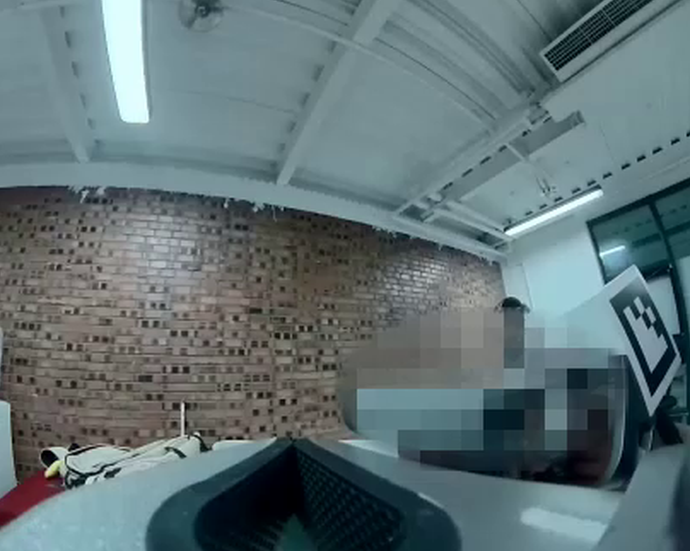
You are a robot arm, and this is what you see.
The difference in camera distance, the spot at (397, 207) minus the spot at (142, 227), is 1.43 meters.
The bag at (116, 461) appears at a camera distance of 0.45 meters.
Looking through the camera, the spot at (236, 75) is about 1.41 meters away.
Of the spot at (318, 282) and the spot at (137, 309), the one in front from the camera's view is the spot at (137, 309).
The spot at (275, 301) is at a depth of 1.87 meters.
From where the picture was taken, the spot at (308, 434) is about 1.66 meters away.
